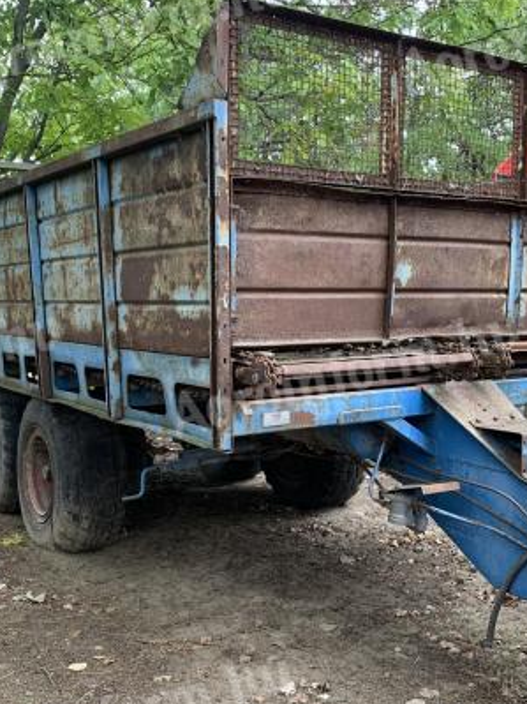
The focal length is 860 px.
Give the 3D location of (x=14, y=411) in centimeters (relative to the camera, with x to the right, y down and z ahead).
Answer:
(-188, 45, 652)

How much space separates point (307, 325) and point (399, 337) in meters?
0.55

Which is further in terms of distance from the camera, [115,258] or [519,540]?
[115,258]

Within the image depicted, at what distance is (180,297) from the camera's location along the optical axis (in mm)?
3735

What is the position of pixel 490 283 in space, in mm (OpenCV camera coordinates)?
(1163, -351, 4421)

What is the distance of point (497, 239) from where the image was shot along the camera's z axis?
14.4ft

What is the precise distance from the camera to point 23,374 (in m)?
5.79

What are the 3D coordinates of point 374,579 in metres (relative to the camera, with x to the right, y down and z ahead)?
(0.66, 1.35, 5.07)

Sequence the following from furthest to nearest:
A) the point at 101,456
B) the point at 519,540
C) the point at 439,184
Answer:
the point at 101,456
the point at 439,184
the point at 519,540

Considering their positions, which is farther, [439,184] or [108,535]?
[108,535]

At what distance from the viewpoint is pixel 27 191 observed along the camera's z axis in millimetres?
5360

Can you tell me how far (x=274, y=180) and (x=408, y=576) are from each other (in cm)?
270

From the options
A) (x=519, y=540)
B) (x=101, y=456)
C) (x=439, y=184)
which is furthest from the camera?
(x=101, y=456)

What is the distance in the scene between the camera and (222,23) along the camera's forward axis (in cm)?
340

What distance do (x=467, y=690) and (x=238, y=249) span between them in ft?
6.98

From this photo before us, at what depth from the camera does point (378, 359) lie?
3766 mm

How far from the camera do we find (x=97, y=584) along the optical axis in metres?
5.04

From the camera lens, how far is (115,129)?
909 centimetres

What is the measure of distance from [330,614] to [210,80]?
9.02 feet

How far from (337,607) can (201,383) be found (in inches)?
68.3

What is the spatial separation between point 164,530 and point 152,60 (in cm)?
462

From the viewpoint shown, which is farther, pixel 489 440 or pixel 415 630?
pixel 415 630

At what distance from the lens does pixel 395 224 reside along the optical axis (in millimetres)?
3981
